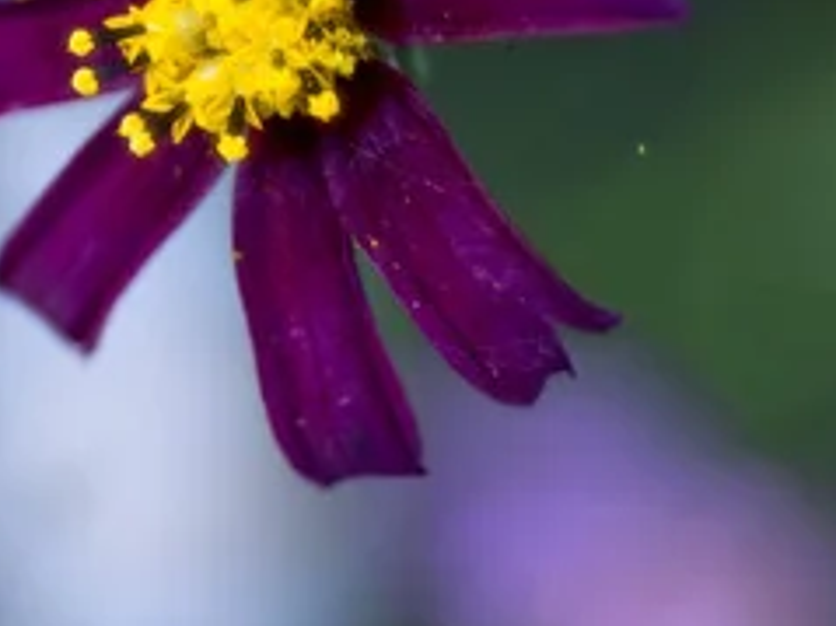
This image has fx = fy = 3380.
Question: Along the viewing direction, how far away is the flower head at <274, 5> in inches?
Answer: 6.6 inches

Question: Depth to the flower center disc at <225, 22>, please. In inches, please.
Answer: 6.6 inches

